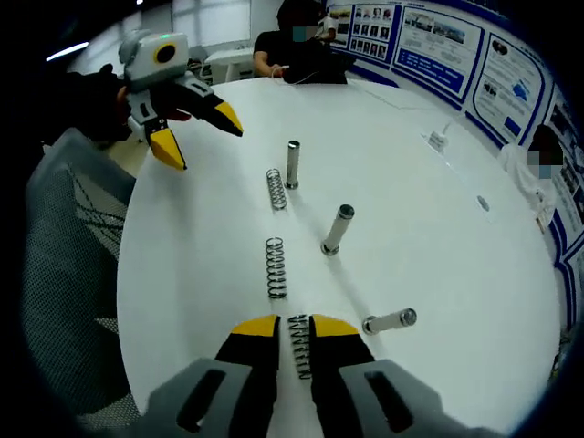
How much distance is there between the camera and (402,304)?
0.149 m

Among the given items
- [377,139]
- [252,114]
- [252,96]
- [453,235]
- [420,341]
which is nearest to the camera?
[420,341]

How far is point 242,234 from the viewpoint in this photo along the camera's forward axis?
18.1 centimetres

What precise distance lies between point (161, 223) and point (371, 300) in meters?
0.232

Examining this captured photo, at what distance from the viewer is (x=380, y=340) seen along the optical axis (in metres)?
0.131

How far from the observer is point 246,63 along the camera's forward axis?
98.31 inches

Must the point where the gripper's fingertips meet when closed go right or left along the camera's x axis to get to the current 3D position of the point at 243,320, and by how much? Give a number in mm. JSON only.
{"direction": "left", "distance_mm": 46}

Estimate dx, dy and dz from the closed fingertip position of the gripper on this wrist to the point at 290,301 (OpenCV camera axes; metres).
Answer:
(-0.008, 0.000, 0.023)

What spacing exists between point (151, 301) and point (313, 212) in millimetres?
188

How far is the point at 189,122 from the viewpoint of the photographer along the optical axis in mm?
316

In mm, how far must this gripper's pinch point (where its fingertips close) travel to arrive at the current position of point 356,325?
53

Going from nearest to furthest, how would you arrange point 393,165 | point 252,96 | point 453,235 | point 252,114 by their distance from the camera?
point 453,235, point 393,165, point 252,114, point 252,96

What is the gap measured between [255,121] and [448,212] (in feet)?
1.176

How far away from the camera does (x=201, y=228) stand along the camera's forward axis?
0.180 metres

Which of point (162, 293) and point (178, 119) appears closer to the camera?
point (162, 293)

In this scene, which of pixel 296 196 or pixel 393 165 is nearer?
pixel 296 196

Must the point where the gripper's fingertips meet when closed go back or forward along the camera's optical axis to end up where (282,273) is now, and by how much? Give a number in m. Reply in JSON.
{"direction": "forward", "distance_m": 0.035}

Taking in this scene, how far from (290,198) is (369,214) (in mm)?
89

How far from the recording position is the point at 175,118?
0.196 metres

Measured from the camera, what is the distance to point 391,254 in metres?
0.178

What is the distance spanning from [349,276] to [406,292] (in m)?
0.062

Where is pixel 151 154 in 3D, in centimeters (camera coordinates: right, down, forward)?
(-25.4, -12.6, 25.4)

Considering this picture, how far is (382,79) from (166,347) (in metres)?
3.331

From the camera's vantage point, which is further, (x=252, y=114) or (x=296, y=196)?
(x=252, y=114)

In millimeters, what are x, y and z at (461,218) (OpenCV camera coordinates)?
(257, -11, 216)

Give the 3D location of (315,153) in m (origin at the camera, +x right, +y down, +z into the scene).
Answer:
(0.028, -0.102, 0.260)

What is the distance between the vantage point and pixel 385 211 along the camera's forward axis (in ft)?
0.684
